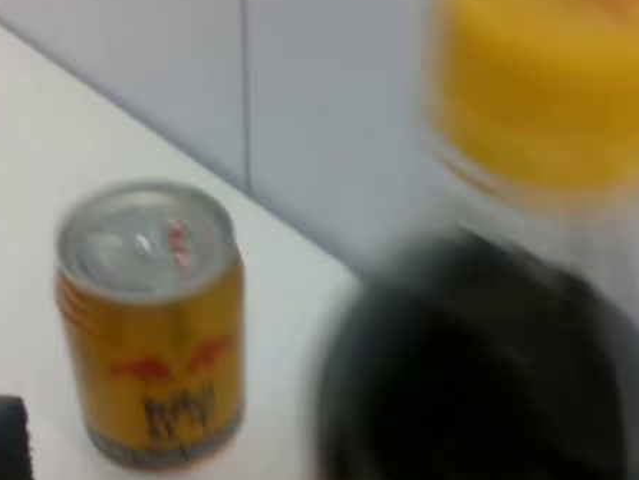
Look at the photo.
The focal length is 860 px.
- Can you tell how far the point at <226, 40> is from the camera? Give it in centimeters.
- Looks like 41.3 centimeters.
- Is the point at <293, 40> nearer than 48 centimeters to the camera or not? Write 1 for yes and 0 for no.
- 1
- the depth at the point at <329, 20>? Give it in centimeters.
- Close to 35.6 centimeters.
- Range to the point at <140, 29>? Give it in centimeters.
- 46.7 centimeters from the camera.
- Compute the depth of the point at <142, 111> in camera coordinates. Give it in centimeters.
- It's roughly 50.6 centimeters from the lens.
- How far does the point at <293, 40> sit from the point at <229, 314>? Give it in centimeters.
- They're about 14.8 centimeters apart.
